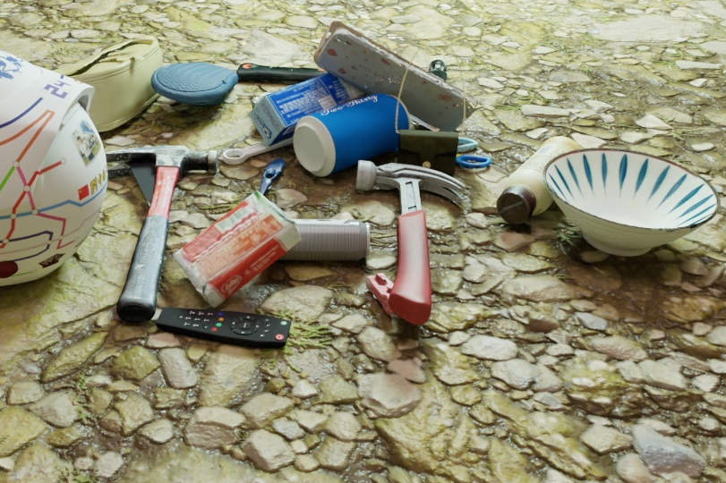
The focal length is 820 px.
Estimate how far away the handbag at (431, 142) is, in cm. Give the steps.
Edge pixels: (436, 59), (425, 166)
Physical size across the line of sight: about 13.1 cm
Apparent size = sqrt((436 - 425)^2 + (166 - 59)^2) = 108 px
Depth = focal length * physical size / apparent size = 820 * 13.1 / 108 = 99.5 cm
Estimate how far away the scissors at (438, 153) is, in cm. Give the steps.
Edge pixels: (398, 141), (491, 162)
Physical size across the line of sight: about 12.6 cm
Apparent size = sqrt((491 - 398)^2 + (162 - 141)^2) = 95 px
Depth = focal length * physical size / apparent size = 820 * 12.6 / 95 = 108.8 cm
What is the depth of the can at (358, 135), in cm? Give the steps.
Edge pixels: (295, 154), (407, 112)
Physical size across the line of sight: about 15.4 cm
Apparent size = sqrt((407 - 295)^2 + (154 - 112)^2) = 120 px
Depth = focal length * physical size / apparent size = 820 * 15.4 / 120 = 105.2 cm
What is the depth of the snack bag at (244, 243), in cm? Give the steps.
Edge pixels: (191, 284), (284, 212)
Physical size across the line of sight: about 11.8 cm
Apparent size = sqrt((284 - 191)^2 + (284 - 212)^2) = 118 px
Depth = focal length * physical size / apparent size = 820 * 11.8 / 118 = 82.0 cm
